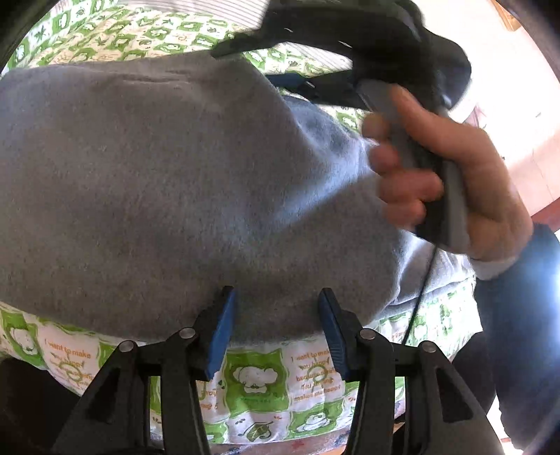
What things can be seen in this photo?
There is a grey piece of fabric clothing, a green-and-white patterned cover, a person's hand holding a black device, and black gripper fingers.
Determine the distance from the grey fleece pants at (168,189) to the green-and-white checked bedspread at (252,381). (in m) Return JSON.
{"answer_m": 0.116}
The green-and-white checked bedspread at (252,381) is how far from the camera? (in m) Return JSON.
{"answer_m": 0.102}
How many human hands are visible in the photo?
One human hand is visible.
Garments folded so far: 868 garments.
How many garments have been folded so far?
So far, 868 garments have been folded.
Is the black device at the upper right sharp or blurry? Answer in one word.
Blurry
